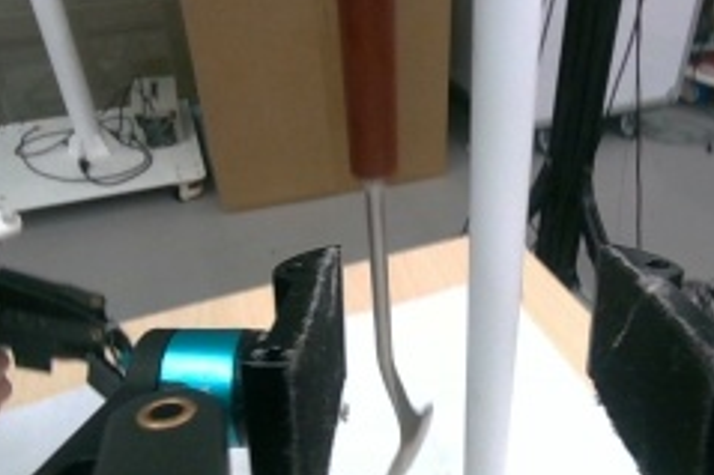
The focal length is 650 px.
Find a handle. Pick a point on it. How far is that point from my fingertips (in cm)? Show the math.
Where the fingertips would meet: pixel (454, 311), depth ~ 11.2 cm
Handle: pixel (374, 150), depth ~ 21.6 cm
Ahead = object depth - fingertip depth = 21.6 - 11.2 = 10.4 cm
Right of the fingertips ~ -1.8 cm
Down from the fingertips ~ -4.7 cm
Total distance = sqrt(ahead**2 + right**2 + down**2) = sqrt(10.4**2 + (-1.8)**2 + (-4.7)**2) = 11.6 cm
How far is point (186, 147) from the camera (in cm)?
216.3
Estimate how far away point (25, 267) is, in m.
1.777
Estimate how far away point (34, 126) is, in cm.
232.8
